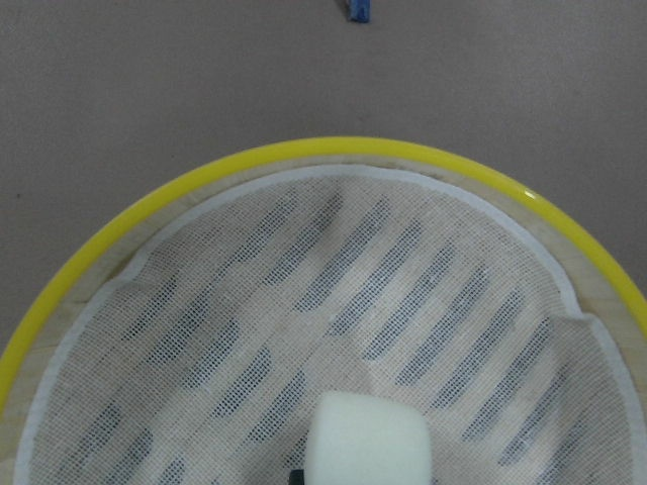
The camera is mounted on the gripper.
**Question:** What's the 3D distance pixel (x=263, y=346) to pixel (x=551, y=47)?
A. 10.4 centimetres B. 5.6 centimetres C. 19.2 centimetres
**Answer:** C.

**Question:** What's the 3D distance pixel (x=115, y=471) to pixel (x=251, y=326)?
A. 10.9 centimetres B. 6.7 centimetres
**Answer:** B.

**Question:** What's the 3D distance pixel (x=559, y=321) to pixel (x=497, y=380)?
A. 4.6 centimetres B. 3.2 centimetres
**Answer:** B.

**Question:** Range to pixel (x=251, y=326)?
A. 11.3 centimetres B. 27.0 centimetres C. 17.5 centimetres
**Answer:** C.

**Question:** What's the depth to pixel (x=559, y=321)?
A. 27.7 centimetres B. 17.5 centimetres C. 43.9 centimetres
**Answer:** B.

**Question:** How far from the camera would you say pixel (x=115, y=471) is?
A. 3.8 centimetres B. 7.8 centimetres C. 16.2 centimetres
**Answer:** C.

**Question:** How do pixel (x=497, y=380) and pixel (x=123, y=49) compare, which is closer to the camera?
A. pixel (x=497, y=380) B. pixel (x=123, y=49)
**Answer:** A.

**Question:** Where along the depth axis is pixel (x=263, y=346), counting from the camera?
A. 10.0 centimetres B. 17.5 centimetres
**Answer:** B.

